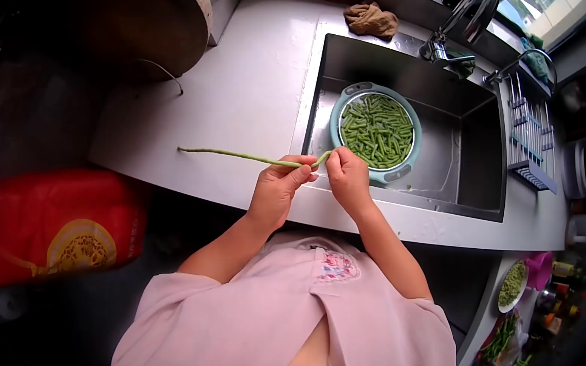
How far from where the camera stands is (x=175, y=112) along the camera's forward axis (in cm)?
46.0

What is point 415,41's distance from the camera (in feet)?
1.55

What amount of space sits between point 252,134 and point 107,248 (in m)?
0.45

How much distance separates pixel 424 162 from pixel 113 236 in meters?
0.92

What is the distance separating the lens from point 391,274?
323 millimetres

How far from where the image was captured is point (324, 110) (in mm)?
668

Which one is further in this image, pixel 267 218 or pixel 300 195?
pixel 300 195

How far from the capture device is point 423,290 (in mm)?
315

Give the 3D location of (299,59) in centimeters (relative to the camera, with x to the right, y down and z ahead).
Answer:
(1.6, -27.5, 46.8)

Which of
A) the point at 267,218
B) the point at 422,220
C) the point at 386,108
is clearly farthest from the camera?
the point at 386,108

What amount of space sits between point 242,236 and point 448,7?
2.396ft

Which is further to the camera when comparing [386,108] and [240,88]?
[386,108]

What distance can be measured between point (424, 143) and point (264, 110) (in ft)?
1.76

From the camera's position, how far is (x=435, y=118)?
2.193ft

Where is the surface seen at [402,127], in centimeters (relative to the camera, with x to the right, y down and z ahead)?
(30.1, -15.0, 57.6)

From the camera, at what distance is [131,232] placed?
500mm

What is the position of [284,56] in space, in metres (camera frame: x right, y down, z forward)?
(-0.019, -0.285, 0.469)

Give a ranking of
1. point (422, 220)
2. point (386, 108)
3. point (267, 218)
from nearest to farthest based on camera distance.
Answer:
point (267, 218), point (422, 220), point (386, 108)

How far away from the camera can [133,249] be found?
524 mm

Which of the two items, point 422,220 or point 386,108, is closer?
point 422,220

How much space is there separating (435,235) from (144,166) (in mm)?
668

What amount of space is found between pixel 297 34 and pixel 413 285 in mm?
578

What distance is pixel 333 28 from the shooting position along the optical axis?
47.8 cm
